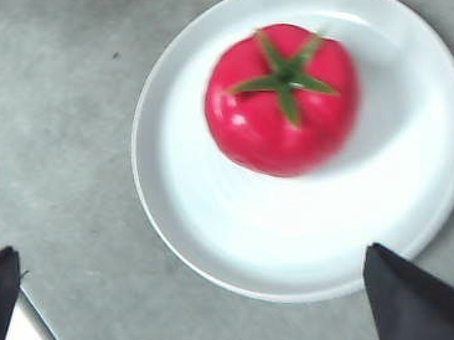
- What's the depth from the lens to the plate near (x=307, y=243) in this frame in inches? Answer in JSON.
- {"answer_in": 11.8}
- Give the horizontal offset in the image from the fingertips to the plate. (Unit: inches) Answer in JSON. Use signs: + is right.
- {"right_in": 2.4}
